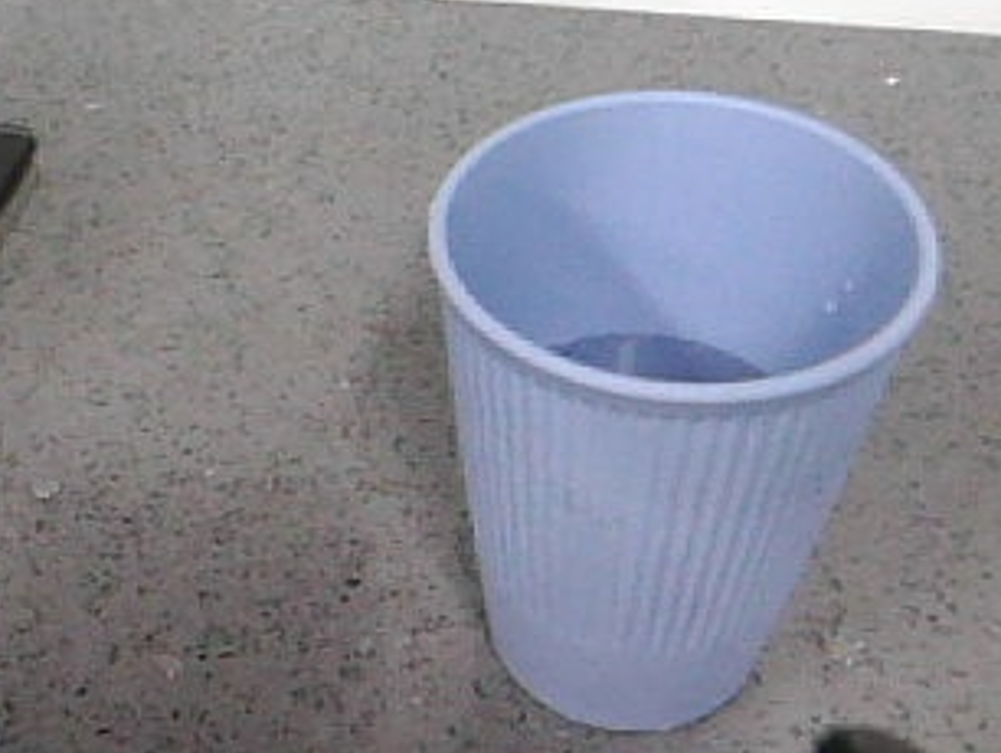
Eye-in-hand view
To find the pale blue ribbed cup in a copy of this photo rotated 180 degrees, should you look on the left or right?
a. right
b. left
b.
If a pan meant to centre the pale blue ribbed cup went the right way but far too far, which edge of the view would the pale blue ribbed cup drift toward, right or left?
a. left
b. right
a.
